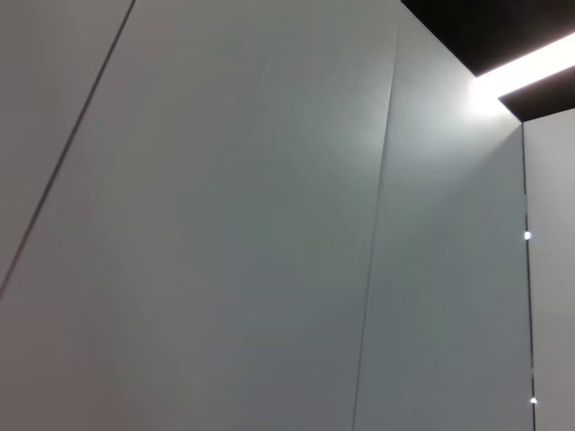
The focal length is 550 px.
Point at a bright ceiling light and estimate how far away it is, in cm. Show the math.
Pixel: (521, 75)
Endpoints: (521, 57), (532, 83)
Apparent size = √((532 − 521)² + (83 − 57)²) = 28 px
True size ≈ 12.1 cm
Depth = focal length × true size ÷ apparent size = 550 × 12.1 ÷ 28 = 237.7 cm
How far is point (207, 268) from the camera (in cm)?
54.5
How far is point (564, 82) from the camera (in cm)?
251.4
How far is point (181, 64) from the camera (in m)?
0.580
